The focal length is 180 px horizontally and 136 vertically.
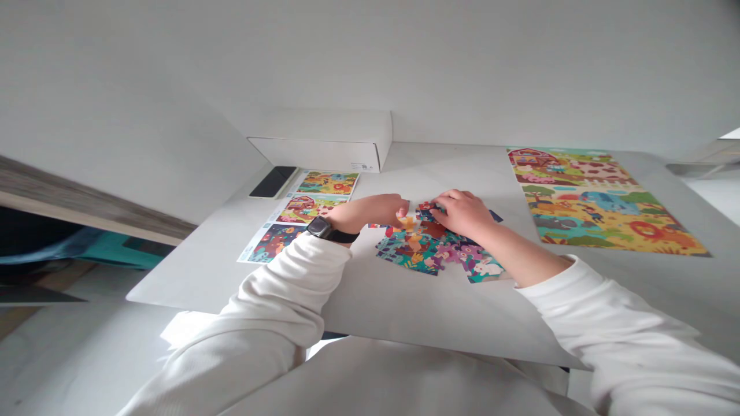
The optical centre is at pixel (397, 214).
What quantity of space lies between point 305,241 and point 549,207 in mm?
551

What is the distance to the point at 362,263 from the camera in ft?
1.219

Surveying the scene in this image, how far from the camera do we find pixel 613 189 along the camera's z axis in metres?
0.495

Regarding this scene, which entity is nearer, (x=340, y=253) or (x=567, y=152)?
(x=340, y=253)

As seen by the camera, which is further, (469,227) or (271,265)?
(469,227)

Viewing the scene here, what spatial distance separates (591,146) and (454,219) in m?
0.953

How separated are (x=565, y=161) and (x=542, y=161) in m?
0.075

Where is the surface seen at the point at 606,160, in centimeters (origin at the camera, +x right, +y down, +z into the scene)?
(66.0, -22.4, 57.3)

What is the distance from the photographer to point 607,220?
0.432 meters

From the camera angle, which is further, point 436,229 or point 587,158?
point 587,158

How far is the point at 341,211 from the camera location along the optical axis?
0.287 metres

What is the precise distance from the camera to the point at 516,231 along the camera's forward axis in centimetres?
41.3

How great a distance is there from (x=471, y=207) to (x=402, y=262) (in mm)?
195

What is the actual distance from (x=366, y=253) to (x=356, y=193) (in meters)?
0.224

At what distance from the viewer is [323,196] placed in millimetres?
498

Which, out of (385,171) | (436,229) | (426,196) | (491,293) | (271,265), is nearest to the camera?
(271,265)

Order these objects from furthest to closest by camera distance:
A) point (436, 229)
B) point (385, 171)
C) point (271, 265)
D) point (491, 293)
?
point (385, 171) → point (436, 229) → point (491, 293) → point (271, 265)

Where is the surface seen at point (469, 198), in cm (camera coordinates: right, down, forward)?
(13.9, -3.9, 35.1)

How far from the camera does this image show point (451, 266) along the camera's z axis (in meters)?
0.360

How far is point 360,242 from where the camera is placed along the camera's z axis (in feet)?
1.309

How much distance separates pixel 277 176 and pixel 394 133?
458 mm

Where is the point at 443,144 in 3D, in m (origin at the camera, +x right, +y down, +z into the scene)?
(0.171, -0.342, 0.683)

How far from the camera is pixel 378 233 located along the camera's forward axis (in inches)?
16.16
